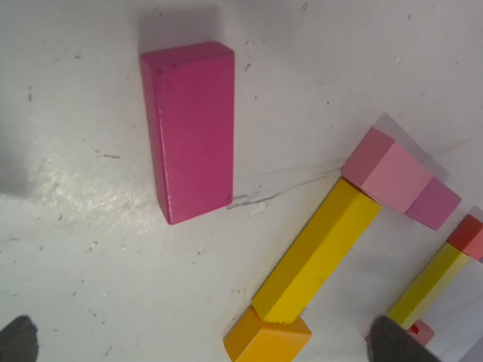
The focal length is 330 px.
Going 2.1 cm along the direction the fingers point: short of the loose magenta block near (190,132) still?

yes

